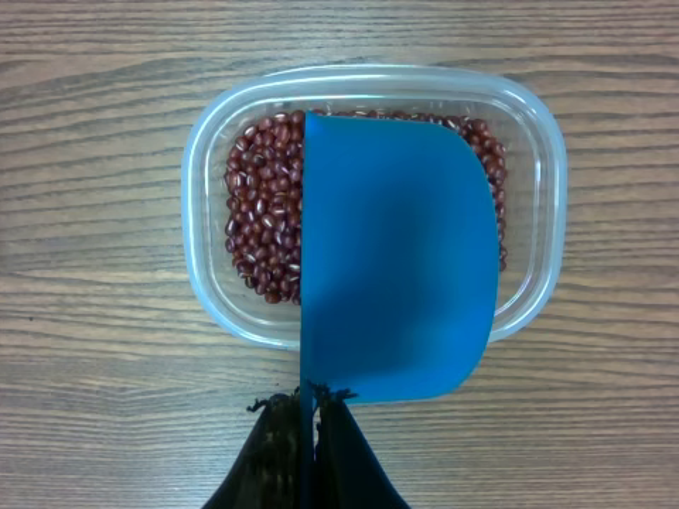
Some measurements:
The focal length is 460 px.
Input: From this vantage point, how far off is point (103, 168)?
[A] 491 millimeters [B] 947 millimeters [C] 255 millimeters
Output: C
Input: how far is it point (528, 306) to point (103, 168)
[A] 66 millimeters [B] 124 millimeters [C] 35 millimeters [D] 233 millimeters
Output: D
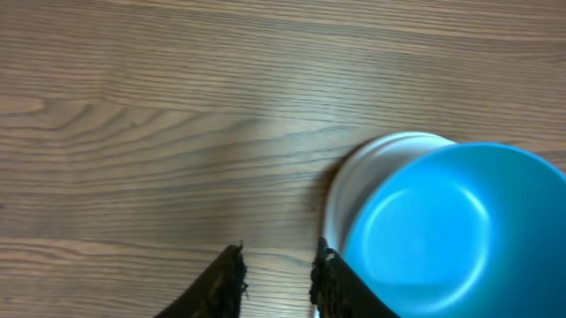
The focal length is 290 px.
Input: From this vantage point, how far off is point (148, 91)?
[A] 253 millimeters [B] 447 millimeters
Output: A
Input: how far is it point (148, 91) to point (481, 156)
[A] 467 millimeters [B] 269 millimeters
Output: B
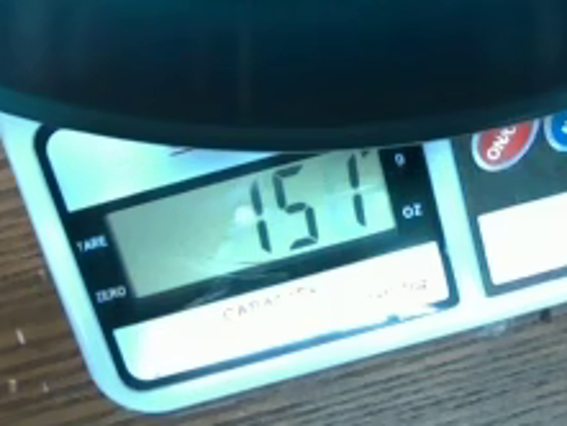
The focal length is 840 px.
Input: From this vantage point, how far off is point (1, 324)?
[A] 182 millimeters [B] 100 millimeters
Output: A
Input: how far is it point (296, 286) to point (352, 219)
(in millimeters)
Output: 17 millimeters
